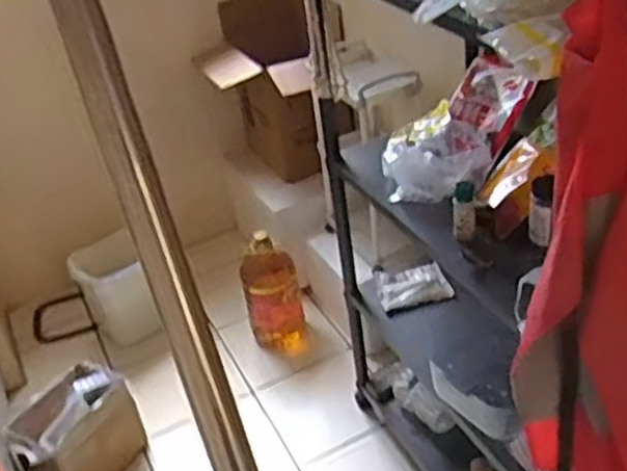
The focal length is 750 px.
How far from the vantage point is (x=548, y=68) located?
0.762m

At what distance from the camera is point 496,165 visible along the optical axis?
1361 millimetres

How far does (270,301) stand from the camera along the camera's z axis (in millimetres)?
2103

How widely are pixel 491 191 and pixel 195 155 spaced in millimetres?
1486

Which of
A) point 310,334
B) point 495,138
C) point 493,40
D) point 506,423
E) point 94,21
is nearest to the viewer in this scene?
point 94,21

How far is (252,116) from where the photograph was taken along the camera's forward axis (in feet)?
7.770

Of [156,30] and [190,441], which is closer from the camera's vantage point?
[190,441]

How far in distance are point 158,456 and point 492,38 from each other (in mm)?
1455

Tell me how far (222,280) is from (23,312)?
0.625 meters

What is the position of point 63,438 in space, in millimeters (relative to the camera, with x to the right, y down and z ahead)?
(-528, 434, 1738)

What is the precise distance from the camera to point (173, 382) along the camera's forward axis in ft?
7.184

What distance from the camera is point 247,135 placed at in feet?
7.978

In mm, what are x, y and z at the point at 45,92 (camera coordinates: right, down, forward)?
(-760, -414, 2299)

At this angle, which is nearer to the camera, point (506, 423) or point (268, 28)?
point (506, 423)

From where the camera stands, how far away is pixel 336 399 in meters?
2.240

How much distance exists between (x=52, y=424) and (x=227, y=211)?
1072 millimetres

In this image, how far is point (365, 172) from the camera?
59.11 inches

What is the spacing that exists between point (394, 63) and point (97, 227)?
106.0cm

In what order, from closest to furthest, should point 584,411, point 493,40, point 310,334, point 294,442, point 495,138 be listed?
point 493,40
point 584,411
point 495,138
point 294,442
point 310,334

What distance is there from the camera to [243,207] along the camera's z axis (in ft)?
8.548

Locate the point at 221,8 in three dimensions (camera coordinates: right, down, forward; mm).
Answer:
(-272, -687, 2336)

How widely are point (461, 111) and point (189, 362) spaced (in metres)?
1.188

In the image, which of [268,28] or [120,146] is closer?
[120,146]
